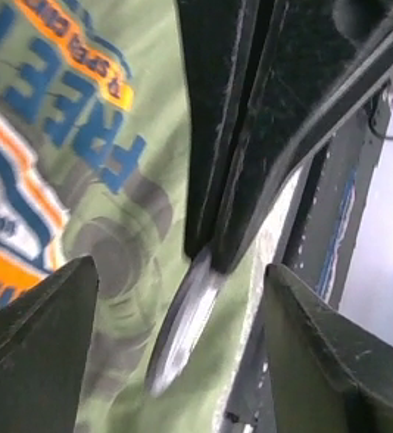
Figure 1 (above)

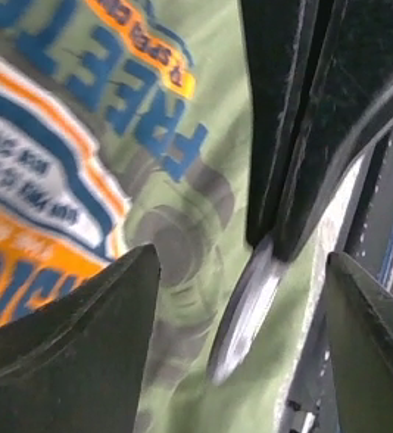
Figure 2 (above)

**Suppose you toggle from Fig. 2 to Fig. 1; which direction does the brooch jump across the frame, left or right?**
left

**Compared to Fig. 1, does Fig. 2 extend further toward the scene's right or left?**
left

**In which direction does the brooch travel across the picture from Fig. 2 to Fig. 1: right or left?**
left

